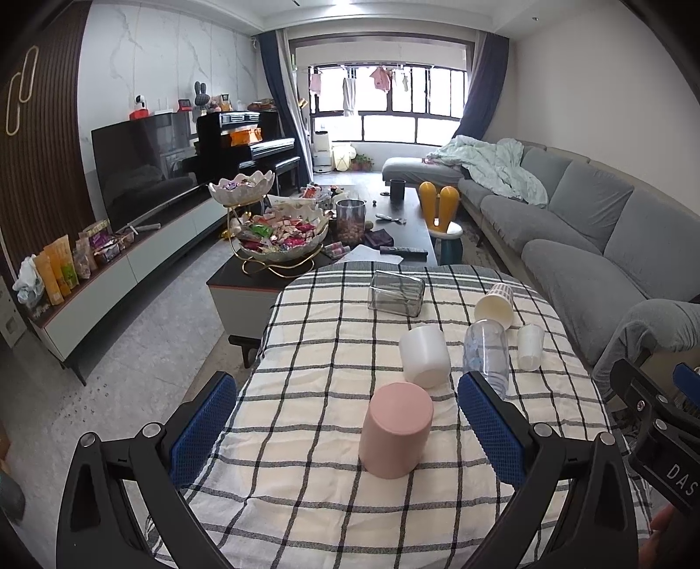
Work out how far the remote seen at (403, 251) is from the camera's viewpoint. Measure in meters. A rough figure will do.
About 0.85 meters.
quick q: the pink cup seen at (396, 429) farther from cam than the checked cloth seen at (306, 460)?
no
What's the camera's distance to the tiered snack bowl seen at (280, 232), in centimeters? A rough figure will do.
Maybe 78 centimeters.
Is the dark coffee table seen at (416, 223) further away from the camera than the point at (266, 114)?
no
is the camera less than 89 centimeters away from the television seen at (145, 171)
no
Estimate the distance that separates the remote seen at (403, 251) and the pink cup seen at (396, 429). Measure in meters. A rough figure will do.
Around 0.72 meters, point to point.
